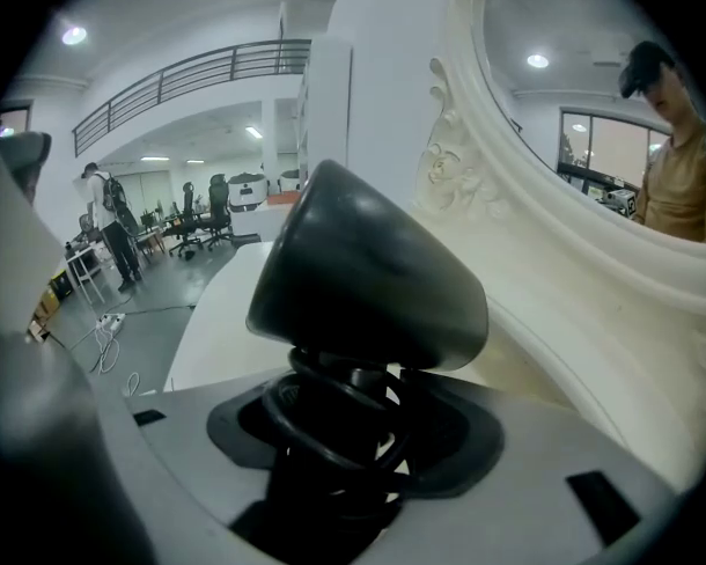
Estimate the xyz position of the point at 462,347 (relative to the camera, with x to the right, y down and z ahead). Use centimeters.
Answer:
(6.4, 3.9, 9.0)

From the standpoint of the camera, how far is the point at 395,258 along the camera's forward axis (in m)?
0.068

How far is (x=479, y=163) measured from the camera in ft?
0.617

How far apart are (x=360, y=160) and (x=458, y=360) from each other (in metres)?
0.949

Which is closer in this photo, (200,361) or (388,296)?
(388,296)

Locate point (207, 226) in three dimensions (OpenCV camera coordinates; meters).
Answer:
(-2.334, -0.904, 2.303)

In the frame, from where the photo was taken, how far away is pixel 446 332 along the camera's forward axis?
0.268 ft

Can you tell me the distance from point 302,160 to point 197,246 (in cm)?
265.7

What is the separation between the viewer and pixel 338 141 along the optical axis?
922mm

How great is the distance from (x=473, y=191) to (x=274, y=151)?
327.6cm

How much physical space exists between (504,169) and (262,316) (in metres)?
0.287

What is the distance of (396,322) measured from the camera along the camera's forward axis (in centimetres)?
7.2

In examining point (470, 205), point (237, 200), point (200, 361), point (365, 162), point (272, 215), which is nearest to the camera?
point (200, 361)

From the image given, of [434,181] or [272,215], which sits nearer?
[434,181]

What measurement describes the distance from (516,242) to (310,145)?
1157 millimetres

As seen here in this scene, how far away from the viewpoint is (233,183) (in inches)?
74.91

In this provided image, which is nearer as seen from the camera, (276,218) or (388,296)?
(388,296)

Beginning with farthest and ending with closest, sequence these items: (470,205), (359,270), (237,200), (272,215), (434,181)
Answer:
1. (237,200)
2. (272,215)
3. (434,181)
4. (470,205)
5. (359,270)

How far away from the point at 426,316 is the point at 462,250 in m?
0.224

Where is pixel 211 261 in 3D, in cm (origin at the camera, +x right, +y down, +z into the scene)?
(-207.9, -31.6, 218.0)

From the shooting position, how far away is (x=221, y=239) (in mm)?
2552

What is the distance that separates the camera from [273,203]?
121.6cm

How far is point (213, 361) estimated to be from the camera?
0.151 m
